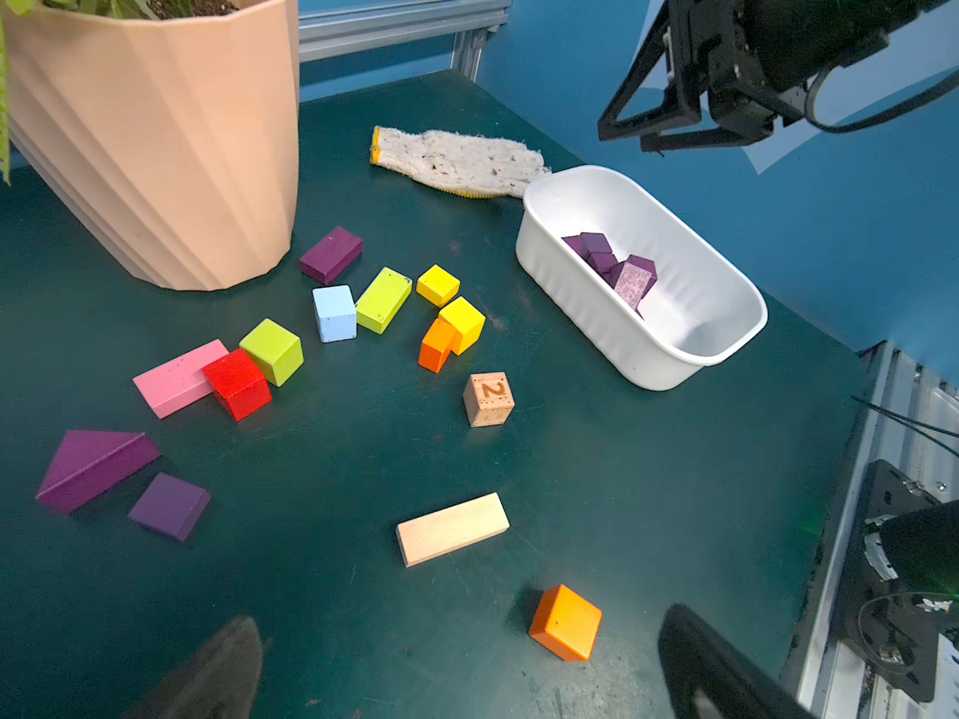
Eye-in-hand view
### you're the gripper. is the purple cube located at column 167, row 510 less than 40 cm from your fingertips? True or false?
true

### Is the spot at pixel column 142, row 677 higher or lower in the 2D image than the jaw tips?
lower

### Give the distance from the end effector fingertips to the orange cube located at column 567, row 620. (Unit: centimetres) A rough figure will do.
18

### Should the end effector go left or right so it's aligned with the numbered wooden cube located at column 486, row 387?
right

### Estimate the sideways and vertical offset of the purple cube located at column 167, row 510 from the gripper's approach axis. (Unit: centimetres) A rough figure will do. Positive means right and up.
(-17, -8)

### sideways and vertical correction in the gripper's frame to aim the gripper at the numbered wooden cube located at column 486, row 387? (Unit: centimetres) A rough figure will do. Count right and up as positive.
(2, -5)

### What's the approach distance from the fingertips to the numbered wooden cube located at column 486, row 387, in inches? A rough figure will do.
9

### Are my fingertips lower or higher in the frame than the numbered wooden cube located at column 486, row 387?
lower

